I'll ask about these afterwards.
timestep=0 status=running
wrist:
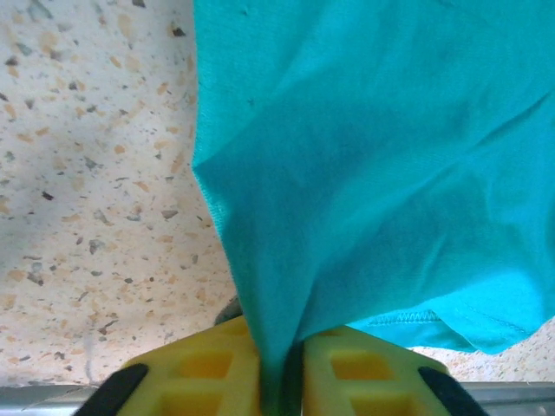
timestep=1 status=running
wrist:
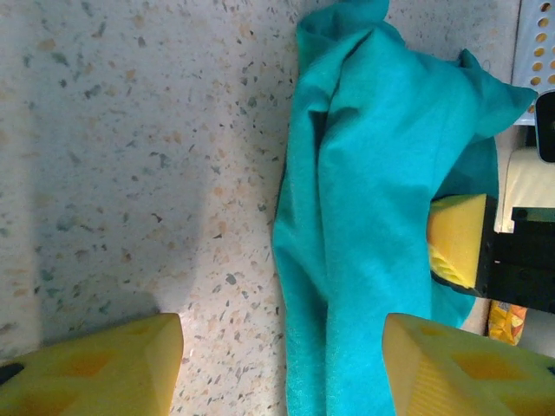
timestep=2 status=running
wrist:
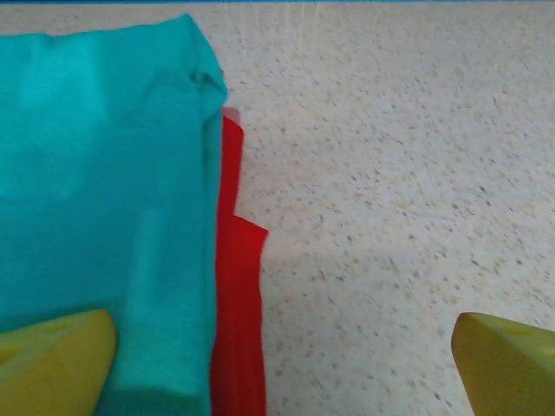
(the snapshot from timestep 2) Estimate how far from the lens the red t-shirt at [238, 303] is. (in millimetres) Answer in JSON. {"answer_mm": 138}
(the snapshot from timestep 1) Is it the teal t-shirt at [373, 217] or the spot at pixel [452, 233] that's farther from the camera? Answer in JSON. {"answer": "spot at pixel [452, 233]"}
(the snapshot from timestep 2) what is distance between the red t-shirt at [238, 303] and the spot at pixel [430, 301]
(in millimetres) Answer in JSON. {"answer_mm": 100}
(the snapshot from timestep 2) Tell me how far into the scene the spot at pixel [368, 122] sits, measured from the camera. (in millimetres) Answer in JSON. {"answer_mm": 252}
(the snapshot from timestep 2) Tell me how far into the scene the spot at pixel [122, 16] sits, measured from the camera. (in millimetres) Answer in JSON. {"answer_mm": 339}
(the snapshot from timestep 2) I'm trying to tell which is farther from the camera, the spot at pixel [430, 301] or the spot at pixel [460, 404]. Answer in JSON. {"answer": "spot at pixel [430, 301]"}
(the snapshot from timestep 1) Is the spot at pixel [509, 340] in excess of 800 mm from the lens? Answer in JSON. {"answer": false}
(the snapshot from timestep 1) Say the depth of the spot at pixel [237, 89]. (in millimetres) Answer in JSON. {"answer_mm": 103}
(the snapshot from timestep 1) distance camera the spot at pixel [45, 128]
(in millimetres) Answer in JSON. {"answer_mm": 69}
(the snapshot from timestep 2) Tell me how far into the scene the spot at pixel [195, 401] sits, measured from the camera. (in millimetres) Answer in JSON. {"answer_mm": 91}
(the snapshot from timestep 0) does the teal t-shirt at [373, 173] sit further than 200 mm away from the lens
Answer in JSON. {"answer": false}
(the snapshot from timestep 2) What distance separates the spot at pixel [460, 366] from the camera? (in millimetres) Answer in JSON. {"answer_mm": 90}
